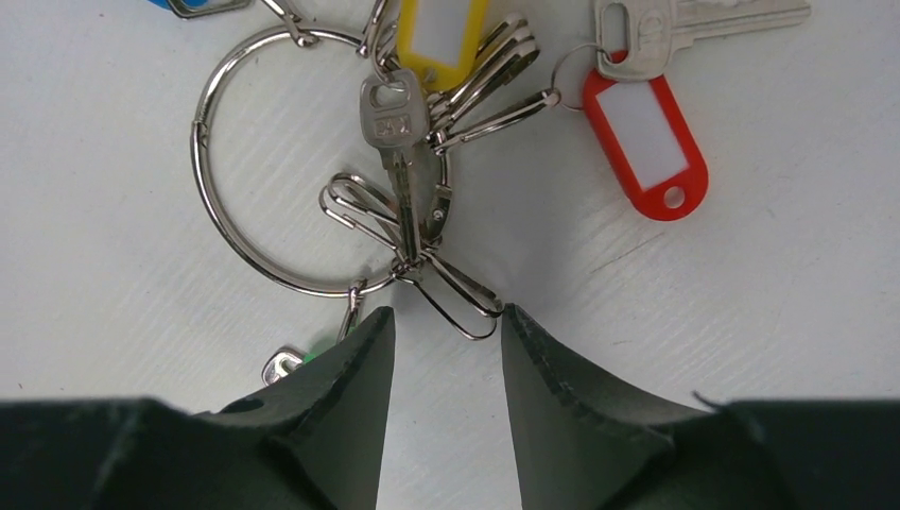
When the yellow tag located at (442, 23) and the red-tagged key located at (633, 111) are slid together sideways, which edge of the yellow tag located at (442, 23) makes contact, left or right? right
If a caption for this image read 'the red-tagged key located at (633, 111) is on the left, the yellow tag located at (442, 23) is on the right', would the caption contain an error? yes
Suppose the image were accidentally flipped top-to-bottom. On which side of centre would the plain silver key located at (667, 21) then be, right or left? right
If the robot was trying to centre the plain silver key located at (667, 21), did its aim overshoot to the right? no
